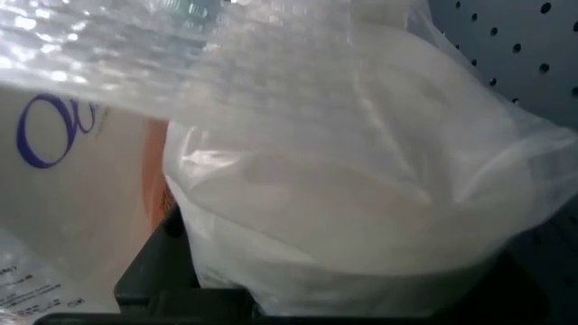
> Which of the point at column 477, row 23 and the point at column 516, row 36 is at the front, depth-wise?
the point at column 516, row 36
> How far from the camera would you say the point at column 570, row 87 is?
approx. 0.166 m
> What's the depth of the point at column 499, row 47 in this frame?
approx. 0.208 m
